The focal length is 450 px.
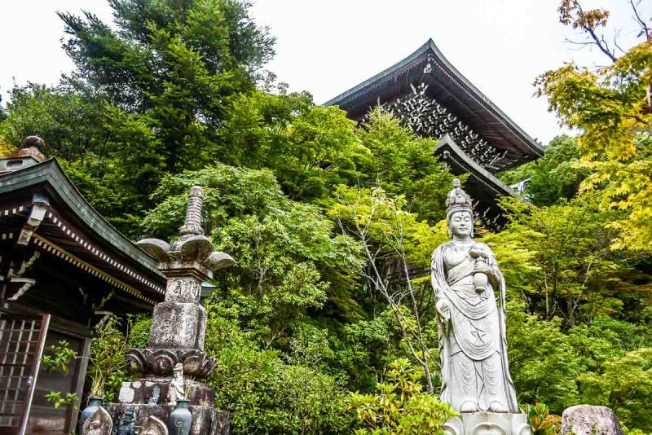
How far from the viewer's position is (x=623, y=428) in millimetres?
8023

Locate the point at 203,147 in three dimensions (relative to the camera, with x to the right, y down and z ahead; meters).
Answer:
(-3.37, -1.94, 12.42)

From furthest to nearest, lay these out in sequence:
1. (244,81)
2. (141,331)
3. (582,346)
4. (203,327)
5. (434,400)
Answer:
(244,81) > (582,346) > (141,331) > (203,327) > (434,400)

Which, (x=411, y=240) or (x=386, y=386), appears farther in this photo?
(x=411, y=240)

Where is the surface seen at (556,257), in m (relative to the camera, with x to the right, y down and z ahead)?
(6.24, 1.07, 12.25)

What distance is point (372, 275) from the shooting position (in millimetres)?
13516

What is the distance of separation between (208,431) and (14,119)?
14.2 m

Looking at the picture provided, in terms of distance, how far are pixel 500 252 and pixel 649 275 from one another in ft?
30.0

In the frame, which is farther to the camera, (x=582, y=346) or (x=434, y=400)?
(x=582, y=346)

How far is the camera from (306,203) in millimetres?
12859

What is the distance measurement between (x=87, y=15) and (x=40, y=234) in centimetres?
1085

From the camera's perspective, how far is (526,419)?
390cm

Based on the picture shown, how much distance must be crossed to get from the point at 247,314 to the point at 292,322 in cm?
116

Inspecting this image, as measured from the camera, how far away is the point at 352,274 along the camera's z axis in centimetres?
1162

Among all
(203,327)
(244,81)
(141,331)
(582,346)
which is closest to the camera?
(203,327)

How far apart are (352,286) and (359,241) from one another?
136 cm

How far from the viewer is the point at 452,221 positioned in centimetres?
504

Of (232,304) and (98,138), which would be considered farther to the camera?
(98,138)

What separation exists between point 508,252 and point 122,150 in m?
9.86

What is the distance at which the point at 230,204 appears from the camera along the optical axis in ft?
34.2

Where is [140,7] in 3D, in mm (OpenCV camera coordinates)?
(-5873, -6648, 14320)

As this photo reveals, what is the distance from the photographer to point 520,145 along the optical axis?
64.1 ft

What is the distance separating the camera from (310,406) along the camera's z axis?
793 centimetres
